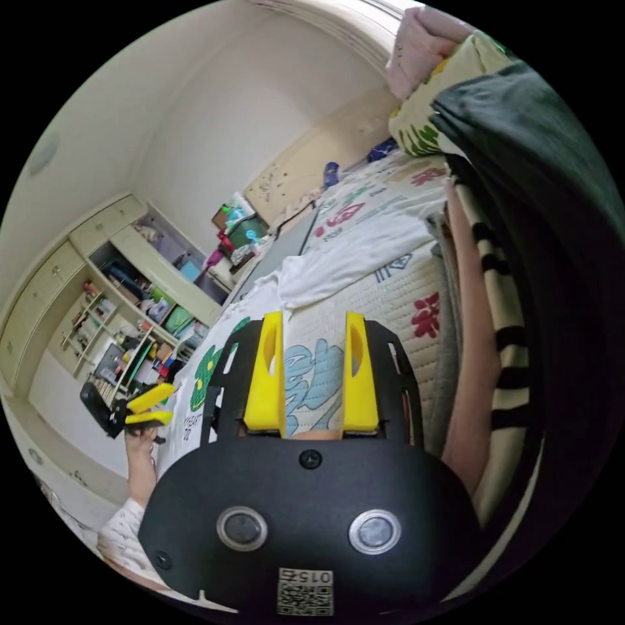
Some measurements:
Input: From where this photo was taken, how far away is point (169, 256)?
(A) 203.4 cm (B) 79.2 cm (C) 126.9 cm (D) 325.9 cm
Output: D
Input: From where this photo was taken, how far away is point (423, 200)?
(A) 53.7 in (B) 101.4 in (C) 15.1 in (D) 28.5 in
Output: C
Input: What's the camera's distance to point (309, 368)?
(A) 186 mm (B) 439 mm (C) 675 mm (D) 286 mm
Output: D
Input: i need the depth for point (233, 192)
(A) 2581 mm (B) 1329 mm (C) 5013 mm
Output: A
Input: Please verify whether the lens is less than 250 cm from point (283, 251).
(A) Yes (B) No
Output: A
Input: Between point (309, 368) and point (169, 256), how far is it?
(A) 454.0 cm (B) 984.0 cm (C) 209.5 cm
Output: A
